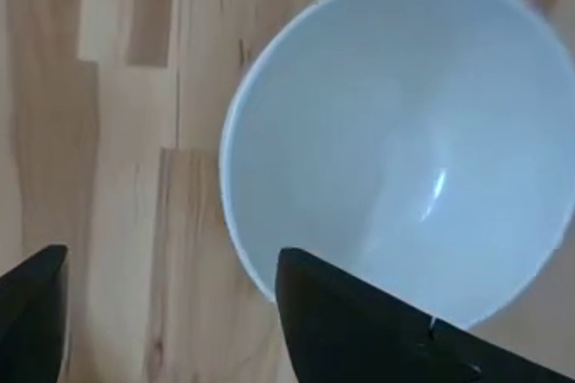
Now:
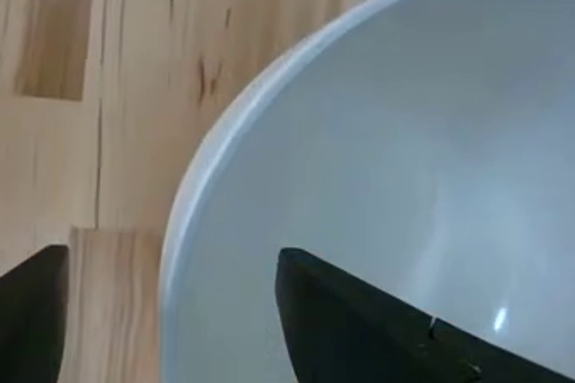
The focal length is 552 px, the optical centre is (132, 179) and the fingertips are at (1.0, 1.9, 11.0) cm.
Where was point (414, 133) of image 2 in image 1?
[378, 76]
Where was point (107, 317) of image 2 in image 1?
[184, 209]
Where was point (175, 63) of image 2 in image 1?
[224, 41]
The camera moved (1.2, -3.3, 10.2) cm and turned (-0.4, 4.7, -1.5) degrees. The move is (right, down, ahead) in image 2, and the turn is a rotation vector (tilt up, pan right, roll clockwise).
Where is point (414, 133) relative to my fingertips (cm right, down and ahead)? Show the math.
Match in image 1: (378, 76)
Lens distortion: small
With the camera's turn undone = (378, 76) rotated by (0.4, -4.7, 1.5) degrees = (328, 81)
Shift in x = 328 − 414 = -86 px
Pixels from centre = 328 − 132 = 196 px
Depth = (focal length × move right − pixels from centre × move ahead) ÷ shift = (552 × 1.2 − 196 × 10.2) ÷ (-86) = (662.4 − 1999.2) ÷ (-86) = -1336.8 ÷ (-86) = 15.5 cm
Right of the camera = (x − centre x) × depth ÷ focal length = (414 − 132) × 15.5 ÷ 552 = 7.9 cm
Down from the camera = (y − centre y) × depth ÷ focal length = (133 − 179) × 15.5 ÷ 552 = -1.3 cm
From the fingertips = (right, down, depth) − fingertips = (7.9, -1.3, 15.5) − (1.0, 1.9, 11.0) = (6.9, -3.2, 4.5) cm
Would the fingertips close on that exact spot? no
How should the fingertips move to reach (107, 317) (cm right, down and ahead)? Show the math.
Match in image 1: (184, 209)
Lens distortion: small
With the camera's turn undone = (184, 209) rotated by (0.4, -4.7, 1.5) degrees = (138, 206)
Shift in y = 206 − 317 = -111 px
Pixels from centre = 206 − 179 = 27 px
Depth = (focal length × move down − pixels from centre × move ahead) ÷ shift = (552 × (-3.3) − 27 × 10.2) ÷ (-111) = (-1821.6 − 275.4) ÷ (-111) = -2097 ÷ (-111) = 18.9 cm
Right of the camera = (x − centre x) × depth ÷ focal length = (107 − 132) × 18.9 ÷ 552 = -0.9 cm
Down from the camera = (y − centre y) × depth ÷ focal length = (317 − 179) × 18.9 ÷ 552 = 4.7 cm
From the fingertips = (right, down, depth) − fingertips = (-0.9, 4.7, 18.9) − (1.0, 1.9, 11.0) = (-1.9, 2.8, 7.9) cm
Would the fingertips close on that exact spot? no
